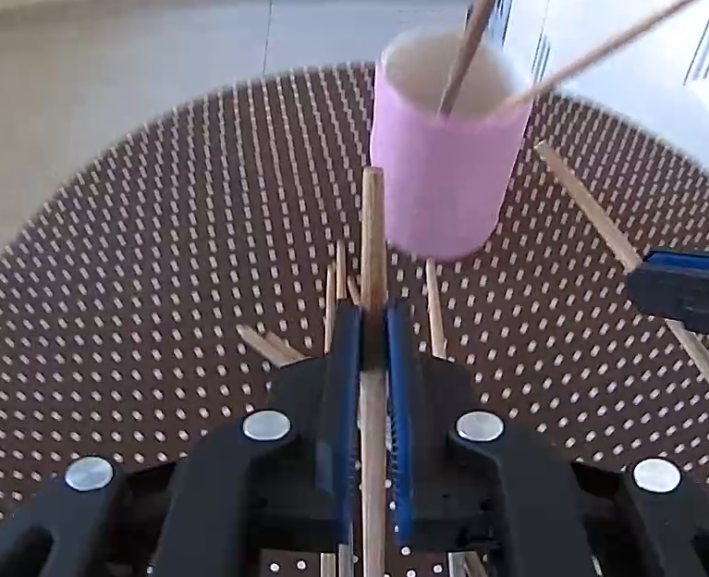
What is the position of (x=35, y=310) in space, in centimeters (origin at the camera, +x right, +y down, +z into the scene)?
(-19.2, 2.1, 30.9)

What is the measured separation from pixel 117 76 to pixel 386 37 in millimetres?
814

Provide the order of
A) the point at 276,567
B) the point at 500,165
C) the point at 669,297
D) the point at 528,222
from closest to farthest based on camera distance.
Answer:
the point at 669,297 → the point at 276,567 → the point at 500,165 → the point at 528,222

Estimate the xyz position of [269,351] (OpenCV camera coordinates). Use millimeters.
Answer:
(-44, 34, 298)

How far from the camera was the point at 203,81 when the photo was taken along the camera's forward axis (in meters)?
1.465

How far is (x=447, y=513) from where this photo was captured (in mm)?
72

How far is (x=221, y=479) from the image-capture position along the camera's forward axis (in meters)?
0.074

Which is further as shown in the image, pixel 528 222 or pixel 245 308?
pixel 528 222

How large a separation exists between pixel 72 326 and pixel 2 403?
0.210 feet

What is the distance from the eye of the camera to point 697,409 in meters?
0.280

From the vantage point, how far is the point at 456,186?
281mm

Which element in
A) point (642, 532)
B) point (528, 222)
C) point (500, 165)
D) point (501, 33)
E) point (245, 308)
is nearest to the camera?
point (642, 532)

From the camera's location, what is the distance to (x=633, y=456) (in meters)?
0.268

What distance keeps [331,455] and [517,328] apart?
24.8 centimetres

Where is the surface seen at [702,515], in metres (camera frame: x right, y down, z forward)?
(0.044, 0.032, 0.060)

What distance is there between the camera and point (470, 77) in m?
0.281

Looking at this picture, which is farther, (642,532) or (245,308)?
(245,308)

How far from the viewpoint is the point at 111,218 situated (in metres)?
0.348

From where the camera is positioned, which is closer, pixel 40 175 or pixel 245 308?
pixel 245 308

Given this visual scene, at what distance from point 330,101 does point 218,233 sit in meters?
0.143

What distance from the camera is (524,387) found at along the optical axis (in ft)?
0.964

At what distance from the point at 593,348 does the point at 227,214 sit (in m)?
0.235

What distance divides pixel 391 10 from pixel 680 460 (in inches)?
67.84
